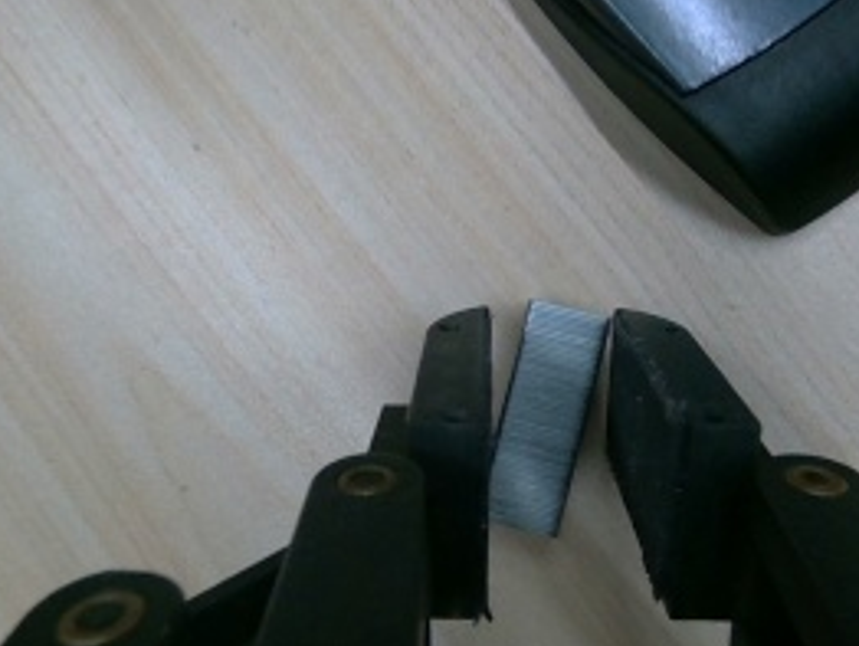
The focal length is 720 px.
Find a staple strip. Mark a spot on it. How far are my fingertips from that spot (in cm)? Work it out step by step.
Where the fingertips would meet: at (547, 365), depth ≈ 11.2 cm
Staple strip: at (545, 414), depth ≈ 9.4 cm
Forward = object depth − fingertip depth = 9.4 − 11.2 = -1.8 cm
Right of the fingertips ≈ -0.2 cm
Down from the fingertips ≈ 0.5 cm
Total distance = √(forward² + right² + down²) = √((-1.8)² + (-0.2)² + 0.5²) = 1.9 cm
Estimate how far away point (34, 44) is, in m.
0.122
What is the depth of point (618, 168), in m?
0.116
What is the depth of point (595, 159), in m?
0.116
